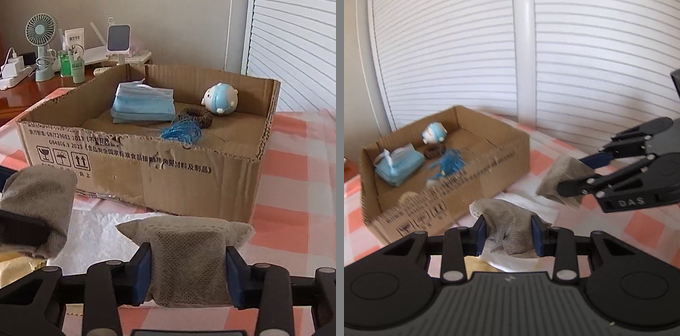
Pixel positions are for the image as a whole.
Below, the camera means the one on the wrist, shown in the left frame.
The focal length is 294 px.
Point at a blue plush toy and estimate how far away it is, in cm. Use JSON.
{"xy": [220, 98], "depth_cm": 39.8}
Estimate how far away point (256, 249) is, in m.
0.245
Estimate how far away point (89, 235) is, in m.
0.251
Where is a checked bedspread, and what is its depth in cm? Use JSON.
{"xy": [309, 189], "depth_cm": 31.1}
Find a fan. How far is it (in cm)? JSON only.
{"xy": [42, 48], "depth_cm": 73.7}
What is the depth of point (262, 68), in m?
0.821
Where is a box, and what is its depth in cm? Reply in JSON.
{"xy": [140, 166], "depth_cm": 24.8}
